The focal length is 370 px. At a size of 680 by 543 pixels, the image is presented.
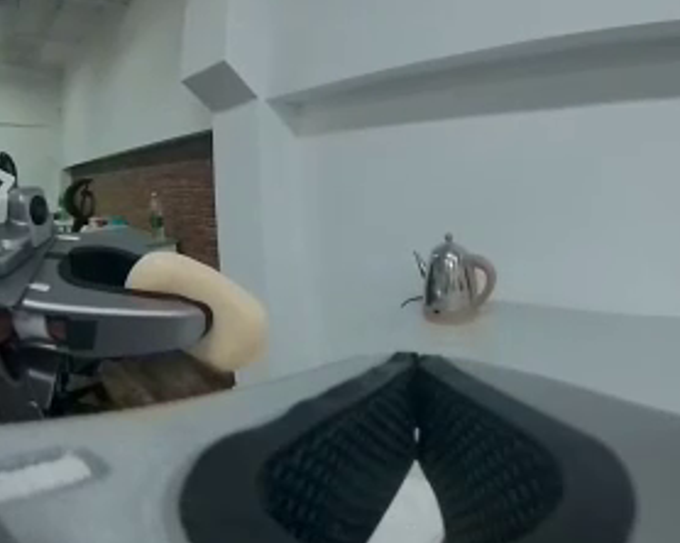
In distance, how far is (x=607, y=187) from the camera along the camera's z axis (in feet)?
2.441

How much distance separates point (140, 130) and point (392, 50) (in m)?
2.286

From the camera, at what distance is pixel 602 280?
0.820 metres

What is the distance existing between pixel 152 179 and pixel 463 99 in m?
2.479

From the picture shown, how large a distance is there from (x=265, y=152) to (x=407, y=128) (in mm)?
568

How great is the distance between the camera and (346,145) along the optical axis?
4.158ft

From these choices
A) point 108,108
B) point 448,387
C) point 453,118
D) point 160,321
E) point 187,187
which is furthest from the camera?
point 108,108

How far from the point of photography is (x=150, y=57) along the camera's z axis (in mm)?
2248

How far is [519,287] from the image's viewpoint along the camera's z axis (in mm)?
984

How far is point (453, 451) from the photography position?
0.095 meters

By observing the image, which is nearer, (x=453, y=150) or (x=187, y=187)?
(x=453, y=150)

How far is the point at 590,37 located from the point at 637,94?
0.187m

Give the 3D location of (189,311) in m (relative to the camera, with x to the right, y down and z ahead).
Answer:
(-0.082, 0.024, 0.206)

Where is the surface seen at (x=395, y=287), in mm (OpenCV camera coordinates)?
(186, 57, 1278)

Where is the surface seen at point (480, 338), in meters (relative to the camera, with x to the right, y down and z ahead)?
(0.325, 0.169, 0.851)

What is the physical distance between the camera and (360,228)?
1316 millimetres

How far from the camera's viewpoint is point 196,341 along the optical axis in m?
0.214

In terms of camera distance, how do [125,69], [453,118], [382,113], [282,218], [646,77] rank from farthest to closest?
[125,69], [282,218], [382,113], [453,118], [646,77]

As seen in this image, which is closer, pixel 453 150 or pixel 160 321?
pixel 160 321

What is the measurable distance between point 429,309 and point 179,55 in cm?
203.8

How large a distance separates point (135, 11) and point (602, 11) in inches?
131.02

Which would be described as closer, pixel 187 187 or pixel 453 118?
pixel 453 118

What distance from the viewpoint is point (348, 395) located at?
90 millimetres
